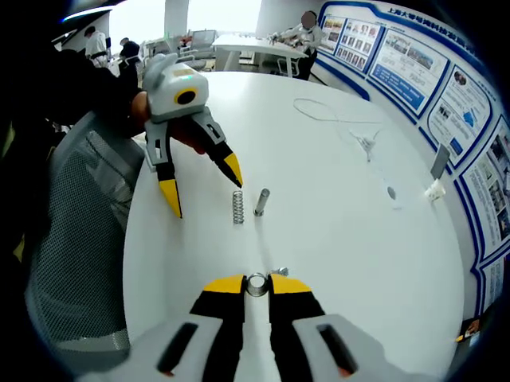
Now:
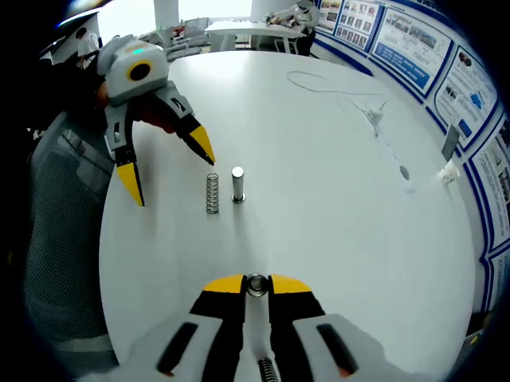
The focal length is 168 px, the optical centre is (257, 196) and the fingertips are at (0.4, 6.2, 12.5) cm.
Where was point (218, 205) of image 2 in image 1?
[243, 217]
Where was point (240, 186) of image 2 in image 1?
[263, 203]
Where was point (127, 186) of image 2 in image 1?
[168, 201]
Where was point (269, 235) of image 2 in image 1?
[283, 243]
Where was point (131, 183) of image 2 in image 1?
[172, 198]
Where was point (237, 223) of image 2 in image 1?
[258, 233]
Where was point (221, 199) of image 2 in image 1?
[245, 212]
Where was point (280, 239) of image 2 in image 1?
[291, 247]
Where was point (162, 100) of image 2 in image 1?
[200, 125]
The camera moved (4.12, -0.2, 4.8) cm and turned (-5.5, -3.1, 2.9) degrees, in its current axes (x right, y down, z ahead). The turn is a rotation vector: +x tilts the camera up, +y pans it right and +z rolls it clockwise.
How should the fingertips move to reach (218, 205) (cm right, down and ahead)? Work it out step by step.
Same point in image 1: (243, 217)
Lens distortion: small
Without the rotation = (243, 217) rotated by (5.5, 3.1, -2.9) degrees = (253, 201)
Shift in x = 253 - 218 = 35 px
Pixels from centre = 253 - 257 = -4 px
Depth = (focal length · move right - pixels from centre · move ahead) / shift = (168 · 4.12 - (-4) · 4.8) / 35 = (692.16 - (-19.2)) / 35 = 711.36 / 35 = 20.3 cm
Right of the camera = (x - centre x) · depth / focal length = (218 - 257) · 20.3 / 168 = -4.7 cm
Down from the camera = (y - centre y) · depth / focal length = (205 - 196) · 20.3 / 168 = 1.1 cm
From the fingertips = (right, down, depth) - fingertips = (-4.7, 1.1, 20.3) - (0.4, 6.2, 12.5) = (-5.1, -5.1, 7.8) cm
If I closed now, would that point be between the fingertips? no
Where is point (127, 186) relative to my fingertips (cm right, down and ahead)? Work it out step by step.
Same point in image 1: (168, 201)
Lens distortion: too large to triangulate
Estimated depth ≈ 14.0 cm
Right of the camera ≈ -13.9 cm
Down from the camera ≈ -1.1 cm
From the fingertips = (right, down, depth) - fingertips = (-13.9, -1.1, 14.0) - (0.4, 6.2, 12.5) = (-14.3, -7.3, 1.5) cm
If I closed now, would that point be between the fingertips? no
